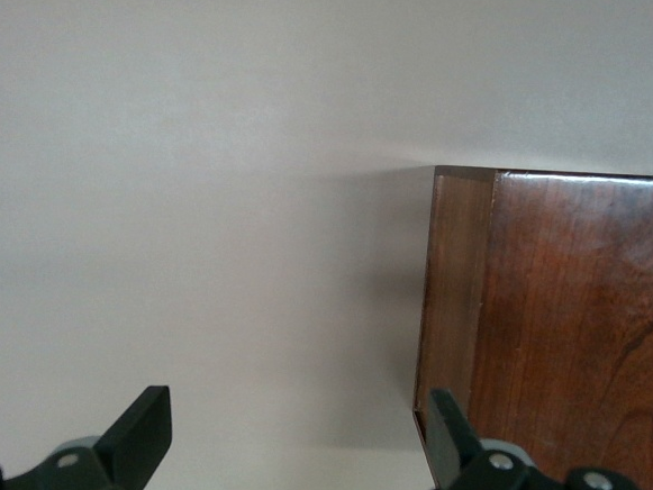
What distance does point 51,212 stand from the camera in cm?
57.8

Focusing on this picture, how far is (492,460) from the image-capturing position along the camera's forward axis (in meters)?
0.107

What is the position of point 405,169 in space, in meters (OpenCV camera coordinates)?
(0.101, -0.097, 0.560)

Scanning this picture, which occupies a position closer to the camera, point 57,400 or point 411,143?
point 411,143

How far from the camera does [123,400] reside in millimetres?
624

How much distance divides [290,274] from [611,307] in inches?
14.38

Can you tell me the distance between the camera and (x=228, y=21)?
0.533 meters

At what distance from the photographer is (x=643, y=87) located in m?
0.538

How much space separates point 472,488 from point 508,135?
0.533 m

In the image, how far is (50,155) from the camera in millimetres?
565

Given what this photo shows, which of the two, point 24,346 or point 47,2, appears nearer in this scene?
point 47,2

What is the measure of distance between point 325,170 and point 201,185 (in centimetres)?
16.3

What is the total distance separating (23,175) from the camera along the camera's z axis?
57.0 cm

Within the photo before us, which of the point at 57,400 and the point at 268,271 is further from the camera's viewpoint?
the point at 57,400

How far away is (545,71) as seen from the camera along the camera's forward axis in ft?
1.760

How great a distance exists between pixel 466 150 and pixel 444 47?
0.128 metres

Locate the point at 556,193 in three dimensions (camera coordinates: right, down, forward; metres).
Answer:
(0.187, -0.041, 0.351)

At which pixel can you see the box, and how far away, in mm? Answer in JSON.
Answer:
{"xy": [571, 320], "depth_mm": 370}
